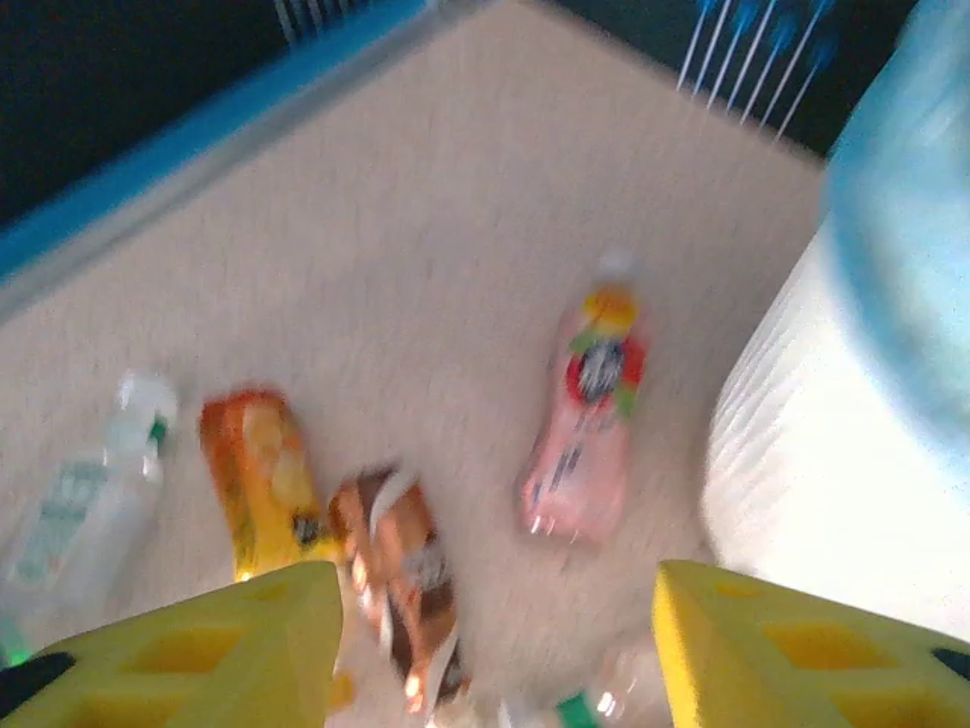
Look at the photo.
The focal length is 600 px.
(1) Moving forward 10 cm along where it's aimed, does the hand stay short of the pink bottle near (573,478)?
(A) No
(B) Yes
Solution: (B)
(2) Compute the lateral displacement of the pink bottle from the center of the fingertips.
(A) 5 cm left
(B) 5 cm right
Solution: (B)
